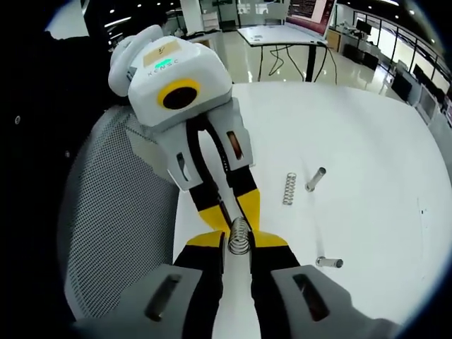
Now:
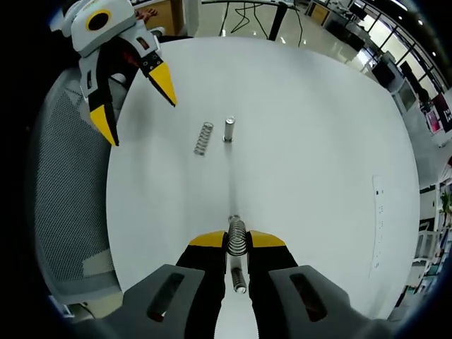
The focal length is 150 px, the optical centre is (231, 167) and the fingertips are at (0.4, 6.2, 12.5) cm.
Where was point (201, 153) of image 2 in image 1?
[290, 203]
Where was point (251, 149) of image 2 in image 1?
[329, 194]
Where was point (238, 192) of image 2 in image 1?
[322, 236]
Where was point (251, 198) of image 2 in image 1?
[333, 240]
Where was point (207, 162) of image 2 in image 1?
[295, 211]
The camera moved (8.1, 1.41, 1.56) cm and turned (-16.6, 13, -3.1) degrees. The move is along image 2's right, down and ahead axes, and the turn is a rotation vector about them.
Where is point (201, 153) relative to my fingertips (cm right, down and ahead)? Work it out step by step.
In image 1: (290, 203)
Lens distortion: too large to triangulate
Depth by eye ≈ 22.5 cm
Right of the camera = (x − centre x) × depth ÷ focal length = (201 − 231) × 22.5 ÷ 150 = -4.5 cm
Down from the camera = (y − centre y) × depth ÷ focal length = (153 − 167) × 22.5 ÷ 150 = -2.1 cm
From the fingertips = (right, down, depth) − fingertips = (-4.5, -2.1, 22.5) − (0.4, 6.2, 12.5) = (-4.9, -8.3, 10.0) cm
Between the fingers? no
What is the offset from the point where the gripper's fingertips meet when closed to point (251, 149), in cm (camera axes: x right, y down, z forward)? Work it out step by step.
In image 1: (329, 194)
Lens distortion: too large to triangulate
Depth by eye ≈ 23.3 cm
Right of the camera = (x − centre x) × depth ÷ focal length = (251 − 231) × 23.3 ÷ 150 = 3.1 cm
Down from the camera = (y − centre y) × depth ÷ focal length = (149 − 167) × 23.3 ÷ 150 = -2.8 cm
From the fingertips = (right, down, depth) − fingertips = (3.1, -2.8, 23.3) − (0.4, 6.2, 12.5) = (2.7, -9.0, 10.8) cm
Between the fingers? no
